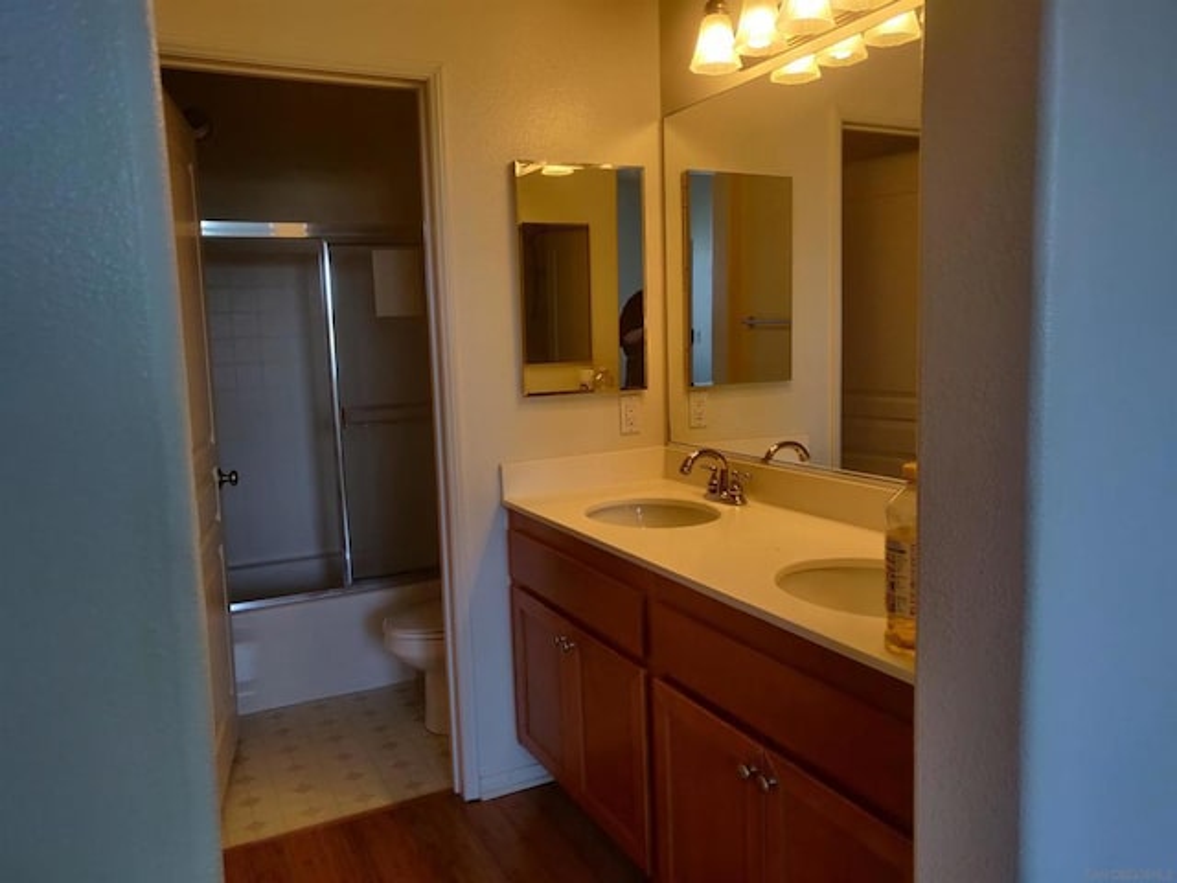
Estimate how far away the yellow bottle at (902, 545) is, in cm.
117.9
